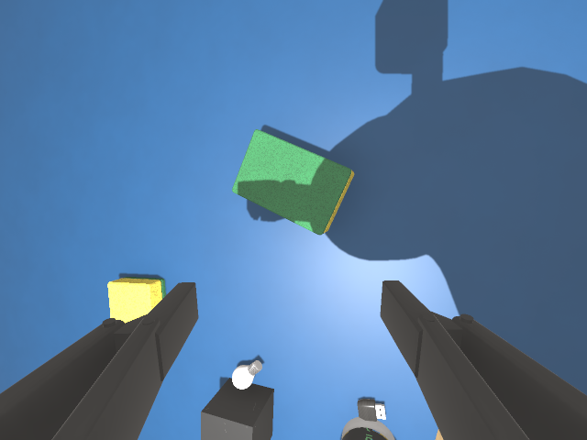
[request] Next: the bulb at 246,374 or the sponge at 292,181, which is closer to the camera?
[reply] The sponge.
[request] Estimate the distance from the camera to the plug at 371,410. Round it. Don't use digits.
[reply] Eleven inches.
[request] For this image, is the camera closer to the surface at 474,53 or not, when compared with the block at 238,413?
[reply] Yes.
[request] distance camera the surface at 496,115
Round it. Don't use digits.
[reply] Ten inches.
